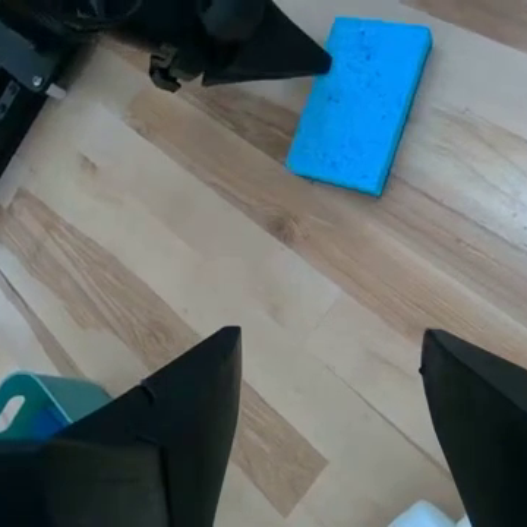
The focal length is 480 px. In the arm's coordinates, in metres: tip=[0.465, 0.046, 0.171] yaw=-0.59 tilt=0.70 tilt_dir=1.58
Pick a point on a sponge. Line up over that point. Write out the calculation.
Sponge: pixel (359, 104)
Where the gripper would land: (446, 357)
Error right in the image: about -0.039 m
Error up in the image: about 0.156 m
Image right, in the arm's axes = (cos(yaw), sin(yaw)) = (cos(-0.59), sin(-0.59)) = (0.831, -0.556)
Image up, in the arm's axes = (-sin(yaw), cos(yaw)) = (0.556, 0.831)
Move = error right * image right + error up * image up = -0.039 * (0.831, -0.556) + 0.156 * (0.556, 0.831) = (0.054, 0.151) m
Target = tip + move = (0.465, 0.046) + (0.054, 0.151) = (0.519, 0.197) m
Length of the move = sqrt(0.054^2 + 0.151^2) = 0.160 m
Lined up already (within 0.02 m)? 0.160 >= 0.02, so no
